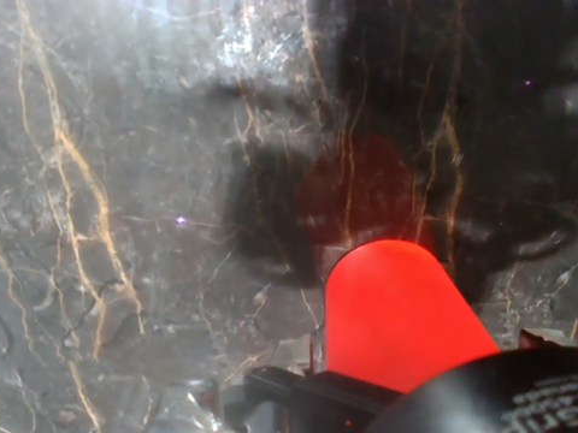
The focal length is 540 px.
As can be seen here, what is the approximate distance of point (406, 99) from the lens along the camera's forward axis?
0.207 meters

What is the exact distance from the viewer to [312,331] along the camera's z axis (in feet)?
0.880

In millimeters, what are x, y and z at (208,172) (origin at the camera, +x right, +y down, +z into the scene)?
(-32, -18, 219)

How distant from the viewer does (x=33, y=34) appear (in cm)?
18.9

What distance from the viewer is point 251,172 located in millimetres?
221

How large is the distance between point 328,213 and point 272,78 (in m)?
0.063

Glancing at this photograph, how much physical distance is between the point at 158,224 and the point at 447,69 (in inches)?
5.16

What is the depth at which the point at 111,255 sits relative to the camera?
9.36 inches

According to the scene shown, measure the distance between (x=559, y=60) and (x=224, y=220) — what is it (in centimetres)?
14.6

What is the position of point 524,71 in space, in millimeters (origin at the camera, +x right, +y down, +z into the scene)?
(89, -55, 204)

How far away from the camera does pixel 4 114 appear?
203 mm

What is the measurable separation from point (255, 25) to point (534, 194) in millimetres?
137

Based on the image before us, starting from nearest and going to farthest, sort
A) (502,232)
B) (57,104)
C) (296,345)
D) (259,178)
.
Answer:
(57,104), (259,178), (502,232), (296,345)

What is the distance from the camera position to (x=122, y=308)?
0.254 metres

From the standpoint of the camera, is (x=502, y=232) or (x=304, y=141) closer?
(x=304, y=141)

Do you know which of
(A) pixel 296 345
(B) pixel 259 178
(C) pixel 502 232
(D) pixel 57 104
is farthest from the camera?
(A) pixel 296 345

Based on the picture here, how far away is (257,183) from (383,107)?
0.193ft

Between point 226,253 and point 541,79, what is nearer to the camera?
point 541,79

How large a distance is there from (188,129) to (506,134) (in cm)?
12.6

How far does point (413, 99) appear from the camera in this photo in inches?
8.16

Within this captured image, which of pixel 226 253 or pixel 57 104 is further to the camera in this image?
pixel 226 253

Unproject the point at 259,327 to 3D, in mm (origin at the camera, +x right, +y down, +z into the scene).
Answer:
(-14, 54, 265)

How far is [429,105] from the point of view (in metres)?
0.209
